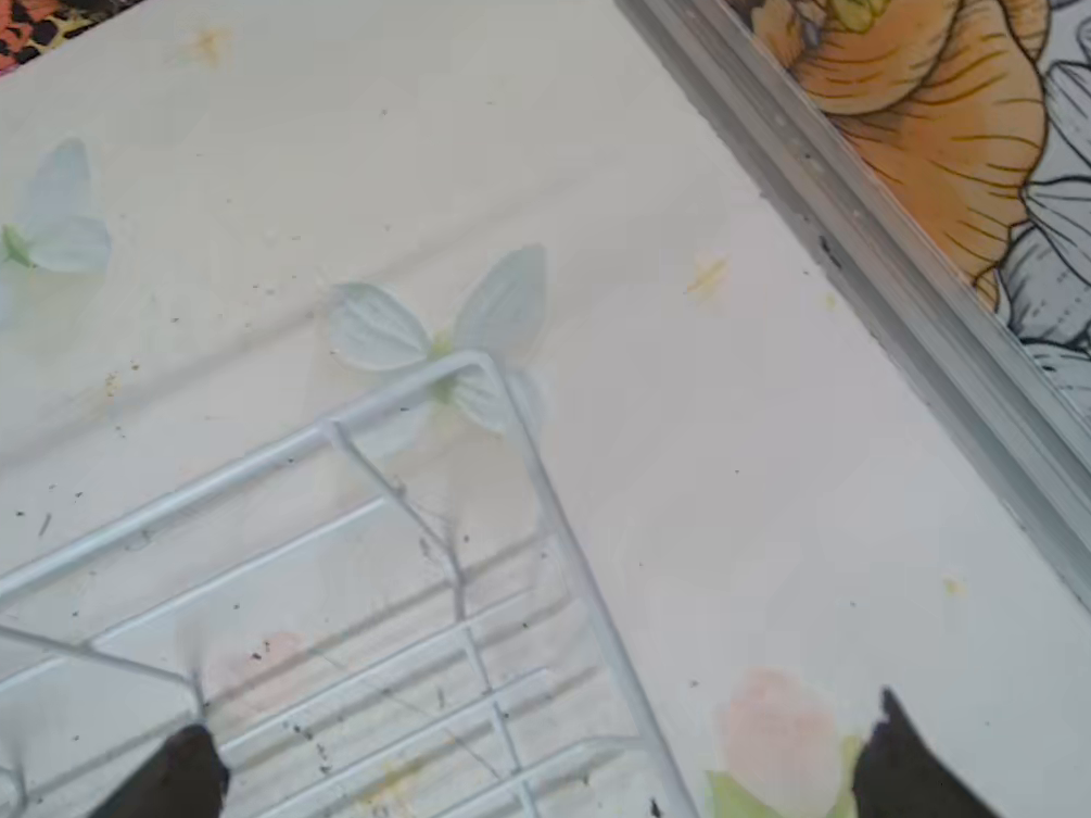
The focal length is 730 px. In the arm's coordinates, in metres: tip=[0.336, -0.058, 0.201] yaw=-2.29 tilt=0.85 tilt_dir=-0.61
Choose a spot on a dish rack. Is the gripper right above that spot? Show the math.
Dish rack: pixel (459, 809)
Where the gripper would land: (597, 695)
Error right in the picture: about -0.051 m
Error up in the picture: about -0.035 m
Picture right, in the arm's axes = (cos(yaw), sin(yaw)) = (cos(-2.29), sin(-2.29)) = (-0.659, -0.752)
Picture up, in the arm's axes = (-sin(yaw), cos(yaw)) = (0.752, -0.659)
Move = error right * picture right + error up * picture up = -0.051 * (-0.659, -0.752) + (-0.035) * (0.752, -0.659) = (0.007, 0.061) m
New position = tip + move = (0.336, -0.058) + (0.007, 0.061) = (0.343, 0.003) m
Length of the move = sqrt(0.007^2 + 0.061^2) = 0.061 m
Lined up (within 0.02 m)? 0.061 >= 0.02, so no
